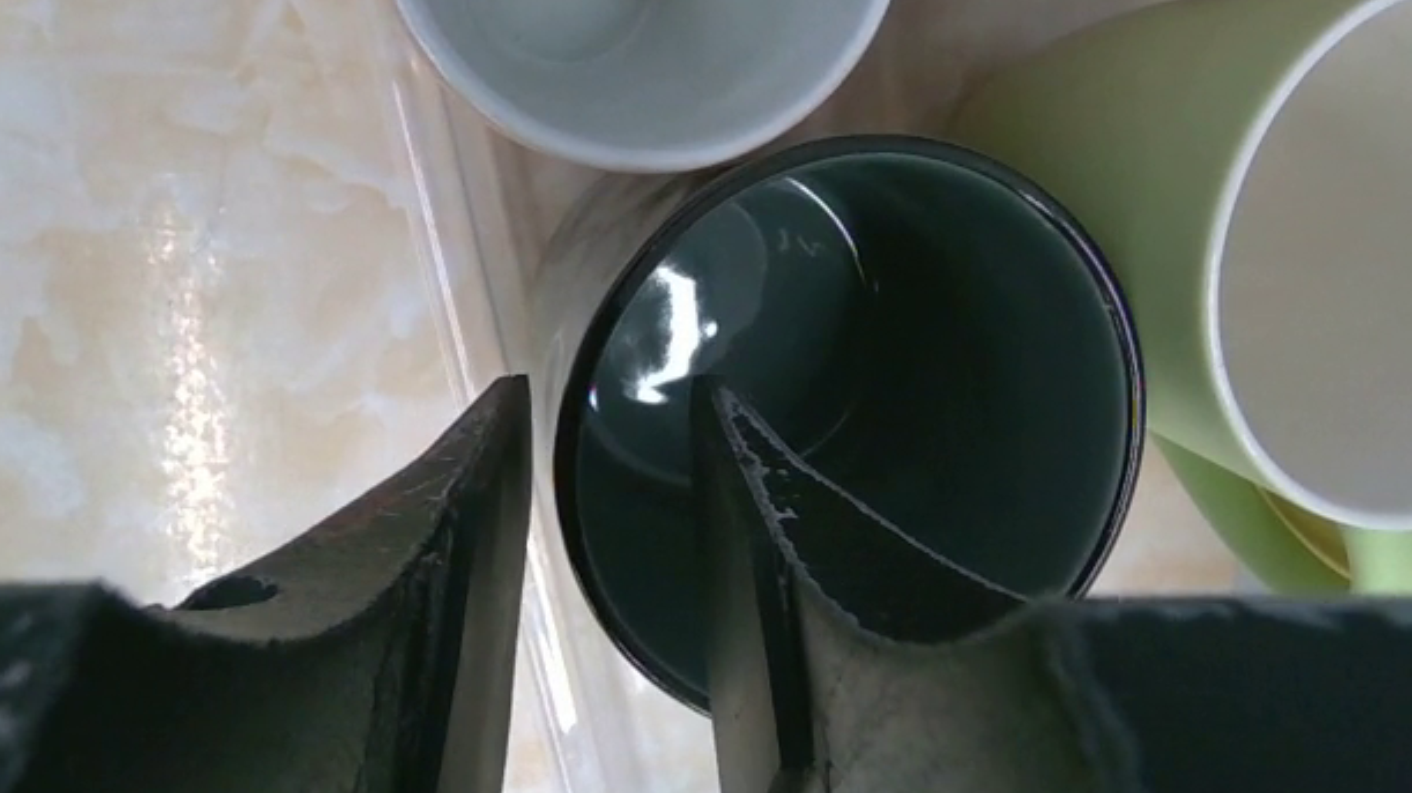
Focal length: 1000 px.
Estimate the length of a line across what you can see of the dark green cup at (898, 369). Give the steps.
True size ≈ 8.6 cm
Edges: (554, 476), (1121, 301)
Size in the image = √((1121 - 554)² + (476 - 301)²) = 593 px
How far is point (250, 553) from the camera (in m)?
0.218
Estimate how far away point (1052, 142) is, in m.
0.176
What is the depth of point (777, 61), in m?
0.142
